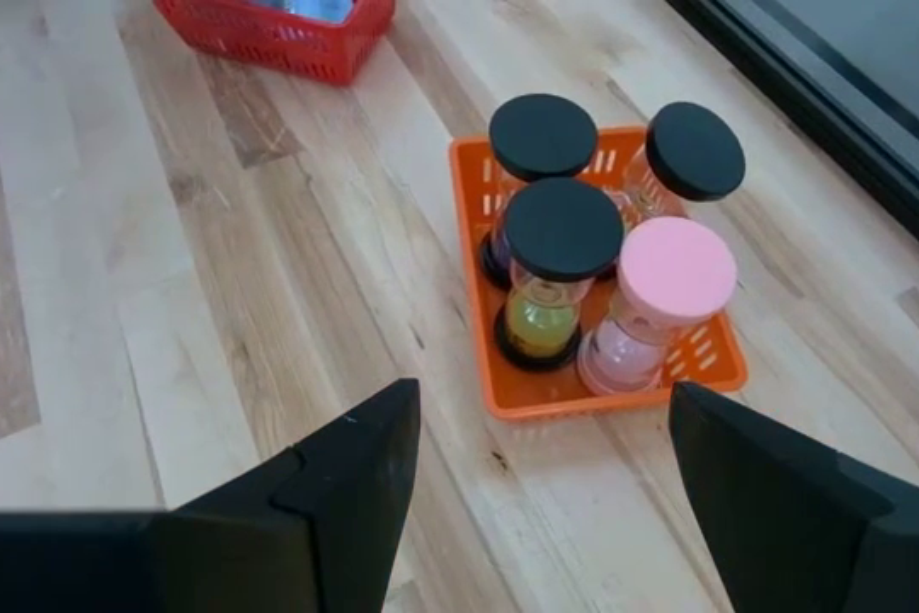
Q: would 14 inches of forward travel leave the gripper short of the orange basket at pixel column 525, row 394
Return JSON.
A: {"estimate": false}
